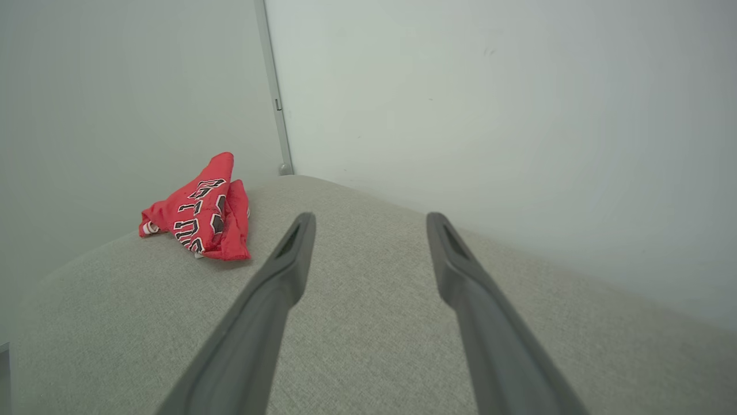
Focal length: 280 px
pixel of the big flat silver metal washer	not found
